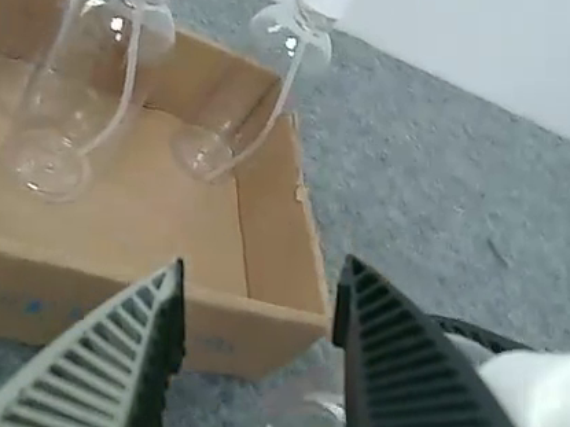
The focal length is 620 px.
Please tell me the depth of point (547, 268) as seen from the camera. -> 22in
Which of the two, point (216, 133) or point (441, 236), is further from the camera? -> point (441, 236)
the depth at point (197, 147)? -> 17in
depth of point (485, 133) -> 26in
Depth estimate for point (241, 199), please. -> 17in
